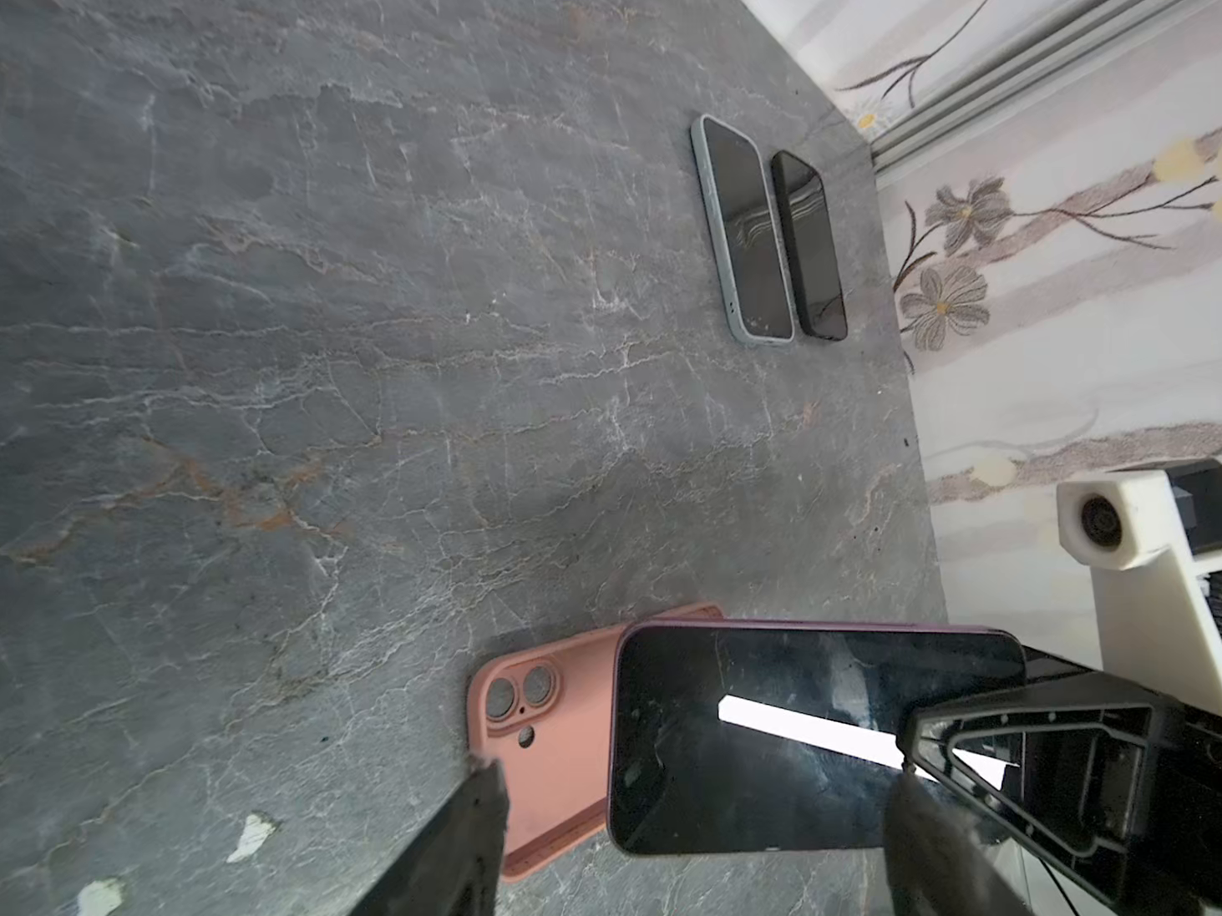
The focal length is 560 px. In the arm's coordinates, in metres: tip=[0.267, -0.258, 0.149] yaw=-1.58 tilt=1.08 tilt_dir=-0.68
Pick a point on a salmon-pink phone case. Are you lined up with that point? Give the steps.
Salmon-pink phone case: pixel (545, 734)
Going straight down, the gripper lands at: (359, 733)
Gap right in the image ≈ 0.071 m
Gap up in the image ≈ -0.006 m
Image right, in the arm's axes = (cos(yaw), sin(yaw)) = (cos(-1.58), sin(-1.58)) = (-0.009, -1.000)
Image up, in the arm's axes = (-sin(yaw), cos(yaw)) = (1.000, -0.009)
Move = gap right × image right + gap up × image up = 0.071 × (-0.009, -1.000) + (-0.006) × (1.000, -0.009) = (-0.007, -0.071) m
Target = tip + move = (0.267, -0.258) + (-0.007, -0.071) = (0.260, -0.329) m
Distance to move = √((-0.007)² + (-0.071)²) = 0.071 m
Lined up (within 0.02 m)? 0.071 ≥ 0.02, so no
